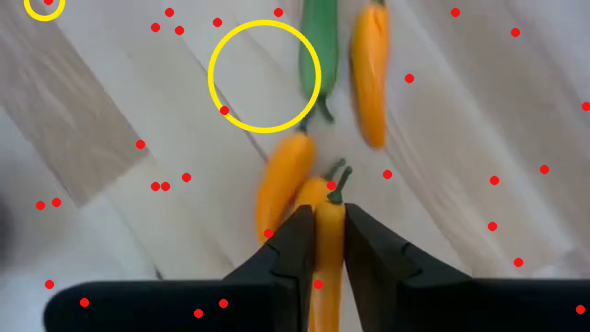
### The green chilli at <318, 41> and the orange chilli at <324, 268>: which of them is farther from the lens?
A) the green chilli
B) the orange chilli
A

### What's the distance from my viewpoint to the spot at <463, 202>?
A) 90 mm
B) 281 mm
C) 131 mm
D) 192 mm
C

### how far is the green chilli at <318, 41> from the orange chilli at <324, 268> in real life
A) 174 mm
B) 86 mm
B

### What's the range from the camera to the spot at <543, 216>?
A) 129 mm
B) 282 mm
A

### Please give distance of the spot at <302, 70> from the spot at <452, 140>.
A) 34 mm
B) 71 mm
B

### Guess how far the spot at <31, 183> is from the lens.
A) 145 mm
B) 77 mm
A

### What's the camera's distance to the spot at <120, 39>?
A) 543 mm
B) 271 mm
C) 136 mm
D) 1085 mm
C

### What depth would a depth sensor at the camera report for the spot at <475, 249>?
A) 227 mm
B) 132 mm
B

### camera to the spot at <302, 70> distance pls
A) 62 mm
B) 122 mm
B

